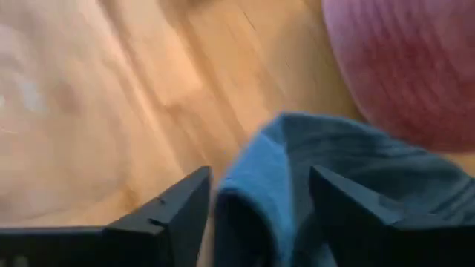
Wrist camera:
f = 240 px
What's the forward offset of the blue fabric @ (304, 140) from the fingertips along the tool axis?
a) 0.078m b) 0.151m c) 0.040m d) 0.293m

c

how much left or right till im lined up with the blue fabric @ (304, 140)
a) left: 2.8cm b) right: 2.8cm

b

